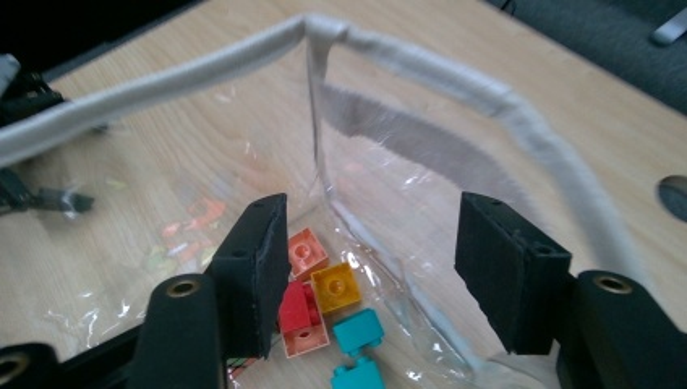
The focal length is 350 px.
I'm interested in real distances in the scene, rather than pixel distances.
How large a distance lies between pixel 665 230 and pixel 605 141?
0.094 meters

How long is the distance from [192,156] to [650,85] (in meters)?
1.481

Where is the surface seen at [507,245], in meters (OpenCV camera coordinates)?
(0.037, 0.011, 0.078)

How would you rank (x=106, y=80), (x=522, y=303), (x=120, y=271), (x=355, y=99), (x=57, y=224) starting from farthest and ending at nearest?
(x=106, y=80), (x=57, y=224), (x=120, y=271), (x=355, y=99), (x=522, y=303)

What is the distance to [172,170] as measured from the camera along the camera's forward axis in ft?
1.124

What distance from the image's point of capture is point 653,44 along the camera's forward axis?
1.255m

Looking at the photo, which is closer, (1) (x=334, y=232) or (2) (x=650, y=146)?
(1) (x=334, y=232)

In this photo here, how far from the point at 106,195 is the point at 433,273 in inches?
12.23

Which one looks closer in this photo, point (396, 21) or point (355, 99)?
point (355, 99)

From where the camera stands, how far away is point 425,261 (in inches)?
11.48

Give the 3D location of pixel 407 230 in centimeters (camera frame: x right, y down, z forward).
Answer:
(5.7, 3.0, 30.4)

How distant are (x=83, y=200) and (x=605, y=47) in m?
1.605

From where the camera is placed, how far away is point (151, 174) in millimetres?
342

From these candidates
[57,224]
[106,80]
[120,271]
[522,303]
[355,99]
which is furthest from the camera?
[106,80]

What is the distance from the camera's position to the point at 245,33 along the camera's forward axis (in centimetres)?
42.6

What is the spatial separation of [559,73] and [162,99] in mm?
405

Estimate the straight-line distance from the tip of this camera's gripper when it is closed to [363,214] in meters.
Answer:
0.201

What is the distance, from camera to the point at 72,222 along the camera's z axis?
0.322m

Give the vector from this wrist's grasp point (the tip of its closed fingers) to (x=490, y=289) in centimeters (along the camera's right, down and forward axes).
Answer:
(2.7, 1.5, -2.6)

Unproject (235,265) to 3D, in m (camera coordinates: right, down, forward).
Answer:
(-0.021, 0.014, 0.070)

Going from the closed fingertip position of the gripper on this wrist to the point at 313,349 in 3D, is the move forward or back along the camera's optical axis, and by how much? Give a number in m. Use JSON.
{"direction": "forward", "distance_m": 0.129}

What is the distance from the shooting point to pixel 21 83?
30.8cm

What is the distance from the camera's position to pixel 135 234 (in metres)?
0.314

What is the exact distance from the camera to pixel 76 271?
0.301 meters

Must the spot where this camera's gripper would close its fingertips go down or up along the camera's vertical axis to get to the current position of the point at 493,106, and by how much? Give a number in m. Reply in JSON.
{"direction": "up", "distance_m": 0.039}

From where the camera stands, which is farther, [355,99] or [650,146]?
[650,146]

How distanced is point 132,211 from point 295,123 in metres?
0.176
